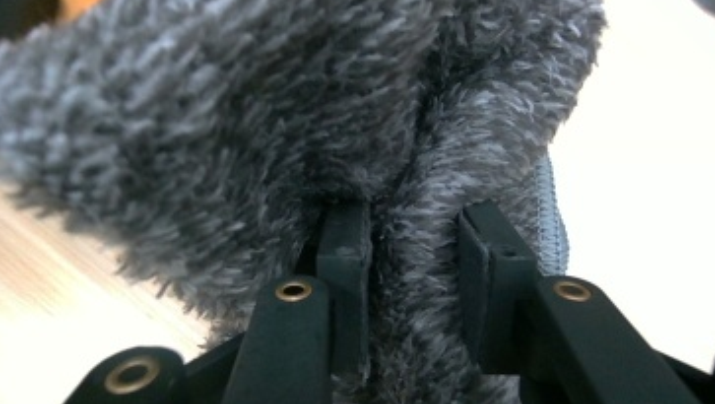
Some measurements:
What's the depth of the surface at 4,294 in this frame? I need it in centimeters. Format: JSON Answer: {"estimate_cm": 16.4}
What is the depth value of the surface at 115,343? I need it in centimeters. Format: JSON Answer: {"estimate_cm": 16.1}
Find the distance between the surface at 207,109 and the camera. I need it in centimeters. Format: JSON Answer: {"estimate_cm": 6.4}
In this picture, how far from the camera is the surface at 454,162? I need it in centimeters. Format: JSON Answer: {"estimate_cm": 9.0}
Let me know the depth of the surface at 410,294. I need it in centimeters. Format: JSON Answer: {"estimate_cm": 9.0}
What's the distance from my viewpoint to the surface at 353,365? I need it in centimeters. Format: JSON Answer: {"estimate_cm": 7.7}
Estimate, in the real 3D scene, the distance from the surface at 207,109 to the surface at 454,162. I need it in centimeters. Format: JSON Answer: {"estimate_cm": 5.0}
